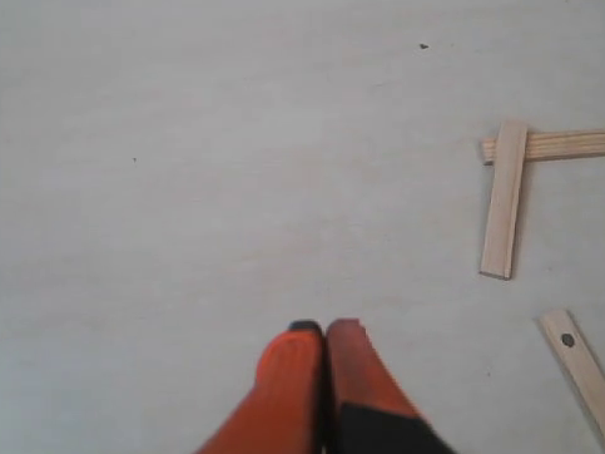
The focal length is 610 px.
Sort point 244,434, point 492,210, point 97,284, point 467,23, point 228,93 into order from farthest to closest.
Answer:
point 467,23, point 228,93, point 492,210, point 97,284, point 244,434

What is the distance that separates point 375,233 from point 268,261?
0.070m

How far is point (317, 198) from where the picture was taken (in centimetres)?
39.8

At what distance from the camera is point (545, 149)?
413 millimetres

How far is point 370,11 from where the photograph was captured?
0.467 meters

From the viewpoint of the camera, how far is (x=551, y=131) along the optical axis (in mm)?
428

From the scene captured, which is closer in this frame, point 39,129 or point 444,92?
point 39,129

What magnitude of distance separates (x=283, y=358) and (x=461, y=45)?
0.409 meters

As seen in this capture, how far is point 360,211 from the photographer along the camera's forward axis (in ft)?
1.296

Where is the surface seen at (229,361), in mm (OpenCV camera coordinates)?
(-41, 75, 352)

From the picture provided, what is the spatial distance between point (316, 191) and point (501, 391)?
0.534 ft

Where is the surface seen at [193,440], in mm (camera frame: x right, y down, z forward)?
(-57, 112, 334)

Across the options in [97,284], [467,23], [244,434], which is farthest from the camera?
[467,23]

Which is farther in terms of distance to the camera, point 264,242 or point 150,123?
point 150,123

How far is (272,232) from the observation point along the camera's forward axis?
1.267ft

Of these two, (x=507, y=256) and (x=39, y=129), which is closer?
(x=507, y=256)

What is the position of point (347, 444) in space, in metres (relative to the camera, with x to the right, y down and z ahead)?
(0.006, 0.027, 0.077)

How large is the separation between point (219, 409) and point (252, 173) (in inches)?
5.80

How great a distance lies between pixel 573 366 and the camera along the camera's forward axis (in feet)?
1.178

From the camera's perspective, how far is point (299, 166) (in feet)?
1.336

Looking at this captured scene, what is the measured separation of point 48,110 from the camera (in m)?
0.416

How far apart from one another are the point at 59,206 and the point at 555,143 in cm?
32.6
